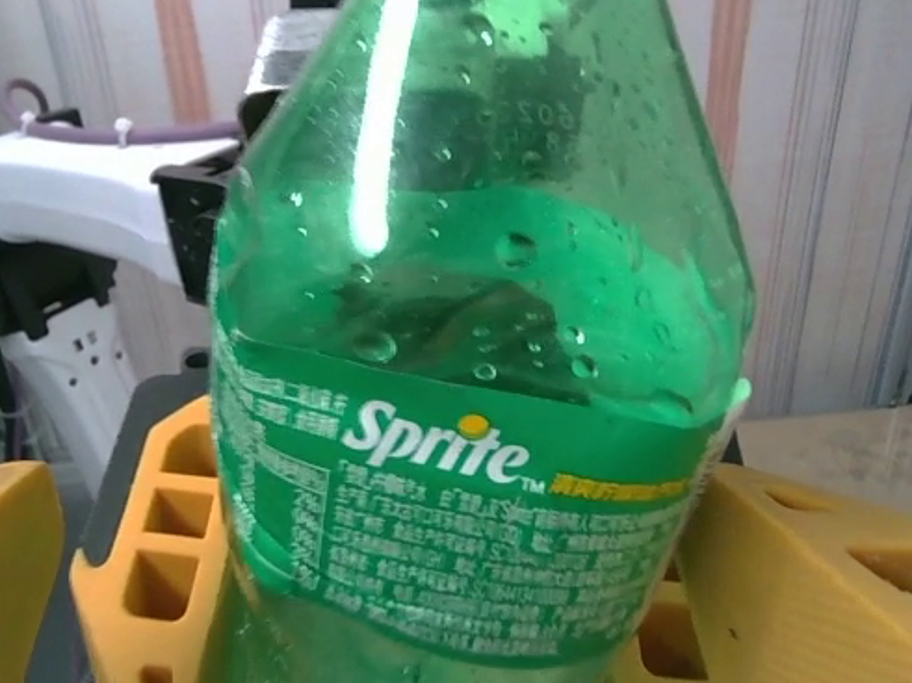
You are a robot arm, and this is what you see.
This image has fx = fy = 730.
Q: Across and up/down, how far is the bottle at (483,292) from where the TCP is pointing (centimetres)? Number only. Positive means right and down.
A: [+1.1, -3.5]
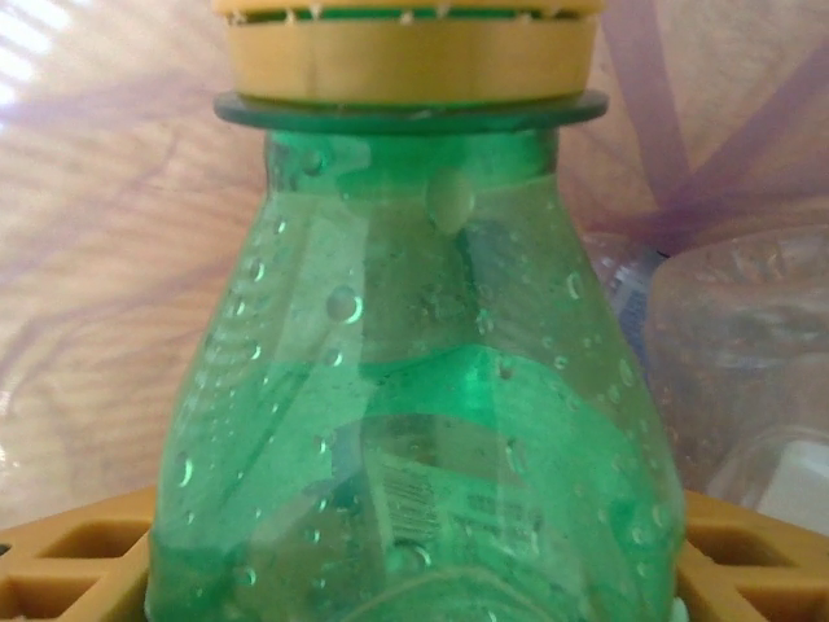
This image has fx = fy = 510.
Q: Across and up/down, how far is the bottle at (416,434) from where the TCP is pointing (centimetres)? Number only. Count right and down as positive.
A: [+0.0, -3.2]
